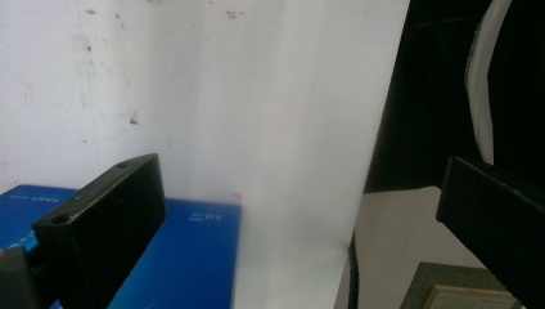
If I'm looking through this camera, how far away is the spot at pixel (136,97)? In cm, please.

It's roughly 27.6 centimetres from the lens.

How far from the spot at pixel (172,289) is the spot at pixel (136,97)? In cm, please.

Roughly 18.2 centimetres in a straight line.

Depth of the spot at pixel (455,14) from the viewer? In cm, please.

It's roughly 34.6 centimetres from the lens.

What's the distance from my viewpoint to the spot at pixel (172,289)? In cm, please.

Somewhere near 20.4 centimetres.

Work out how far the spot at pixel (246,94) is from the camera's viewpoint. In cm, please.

About 27.9 centimetres.

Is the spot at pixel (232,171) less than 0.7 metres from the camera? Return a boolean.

True

